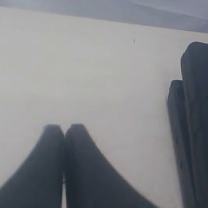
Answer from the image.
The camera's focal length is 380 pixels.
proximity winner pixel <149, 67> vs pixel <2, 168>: Pixel <2, 168>.
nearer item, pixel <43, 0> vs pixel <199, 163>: Pixel <199, 163>.
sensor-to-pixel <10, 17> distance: 59.8 centimeters.
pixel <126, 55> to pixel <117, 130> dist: 17.5 centimeters.
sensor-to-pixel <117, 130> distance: 43.5 centimeters.
